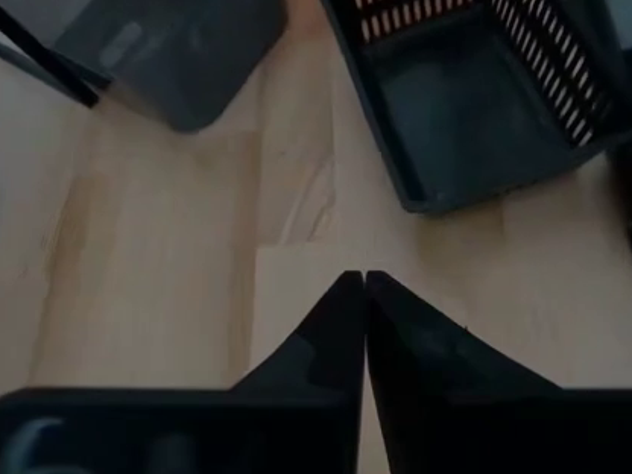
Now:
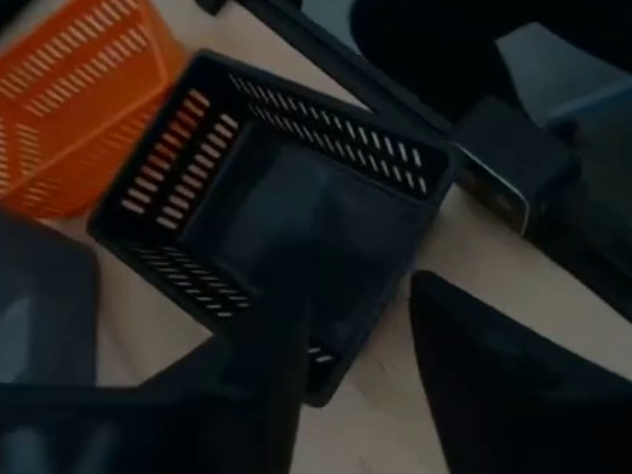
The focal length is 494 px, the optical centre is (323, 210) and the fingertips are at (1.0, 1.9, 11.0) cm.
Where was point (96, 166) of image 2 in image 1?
out of view
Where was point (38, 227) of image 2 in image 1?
out of view
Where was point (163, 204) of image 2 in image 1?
[375, 13]
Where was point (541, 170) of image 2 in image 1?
out of view
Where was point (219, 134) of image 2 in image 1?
out of view
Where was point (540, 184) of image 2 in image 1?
out of view
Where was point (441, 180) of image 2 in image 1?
[604, 139]
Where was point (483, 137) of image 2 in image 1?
out of view
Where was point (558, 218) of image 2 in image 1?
out of view
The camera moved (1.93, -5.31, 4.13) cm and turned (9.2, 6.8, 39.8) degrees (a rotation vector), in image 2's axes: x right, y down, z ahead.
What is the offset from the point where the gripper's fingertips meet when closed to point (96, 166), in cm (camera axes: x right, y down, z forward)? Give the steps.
In image 1: out of view, so can't triangulate
Depth by eye ≈ 29.8 cm
Right of the camera = (x − centre x) × depth ÷ focal length = (96 − 323) × 29.8 ÷ 494 = -13.7 cm
Down from the camera = (y − centre y) × depth ÷ focal length = (166 − 210) × 29.8 ÷ 494 = -2.7 cm
From the fingertips = (right, down, depth) − fingertips = (-13.7, -2.7, 29.8) − (1.0, 1.9, 11.0) = (-14.7, -4.6, 18.8) cm
Between the fingers? no
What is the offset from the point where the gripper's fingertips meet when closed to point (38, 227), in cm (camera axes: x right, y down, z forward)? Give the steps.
In image 1: out of view, so can't triangulate
Depth by eye ≈ 28.2 cm
Right of the camera ≈ -16.5 cm
Down from the camera ≈ 0.9 cm
From the fingertips = (right, down, depth) − fingertips = (-16.5, 0.9, 28.2) − (1.0, 1.9, 11.0) = (-17.5, -1.0, 17.2) cm
Between the fingers? no
